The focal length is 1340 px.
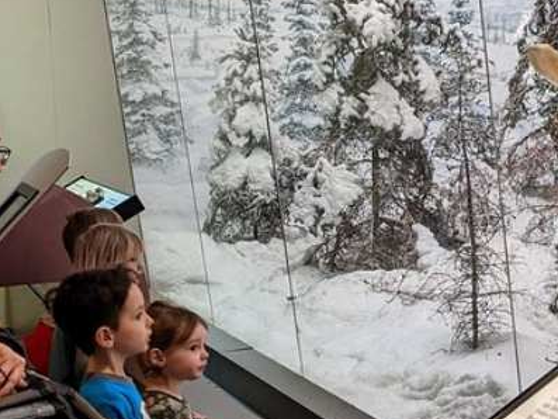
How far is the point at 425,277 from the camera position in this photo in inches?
133

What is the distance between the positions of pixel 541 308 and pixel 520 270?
4.2 inches

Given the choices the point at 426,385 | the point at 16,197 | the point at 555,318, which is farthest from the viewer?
the point at 16,197

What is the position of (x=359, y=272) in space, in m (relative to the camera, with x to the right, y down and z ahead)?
(0.22, 0.17, 3.76)

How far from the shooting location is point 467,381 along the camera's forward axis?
3254mm

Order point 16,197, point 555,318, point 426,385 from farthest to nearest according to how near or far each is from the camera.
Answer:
point 16,197
point 426,385
point 555,318

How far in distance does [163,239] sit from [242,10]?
1.61 meters

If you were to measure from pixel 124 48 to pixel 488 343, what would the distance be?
3173 millimetres

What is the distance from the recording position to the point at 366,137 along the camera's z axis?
3.62 meters

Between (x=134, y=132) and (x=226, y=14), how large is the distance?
161cm

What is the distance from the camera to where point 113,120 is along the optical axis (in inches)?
252

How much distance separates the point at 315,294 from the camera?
13.4 ft

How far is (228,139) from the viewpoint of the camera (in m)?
4.70

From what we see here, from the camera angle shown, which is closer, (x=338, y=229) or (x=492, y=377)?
(x=492, y=377)

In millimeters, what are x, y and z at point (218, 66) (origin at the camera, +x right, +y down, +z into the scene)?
(-204, -490, 4660)

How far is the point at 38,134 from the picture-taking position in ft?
22.4

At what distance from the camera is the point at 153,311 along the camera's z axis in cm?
346

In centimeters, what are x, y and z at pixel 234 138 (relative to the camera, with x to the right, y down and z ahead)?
(-15, -24, 463)

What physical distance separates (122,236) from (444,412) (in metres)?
1.19

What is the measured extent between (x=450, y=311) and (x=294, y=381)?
3.47 ft

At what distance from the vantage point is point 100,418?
2600 mm

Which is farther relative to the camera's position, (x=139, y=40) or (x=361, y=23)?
(x=139, y=40)
